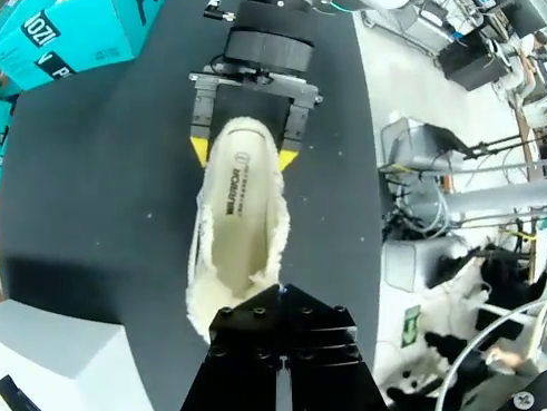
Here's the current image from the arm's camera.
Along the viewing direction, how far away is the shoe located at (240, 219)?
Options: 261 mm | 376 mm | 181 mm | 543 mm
261 mm
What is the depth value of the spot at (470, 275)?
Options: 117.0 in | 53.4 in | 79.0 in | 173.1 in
53.4 in
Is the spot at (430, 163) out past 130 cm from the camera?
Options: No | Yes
No
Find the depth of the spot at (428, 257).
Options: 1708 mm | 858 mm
858 mm
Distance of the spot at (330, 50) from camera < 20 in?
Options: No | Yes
Yes
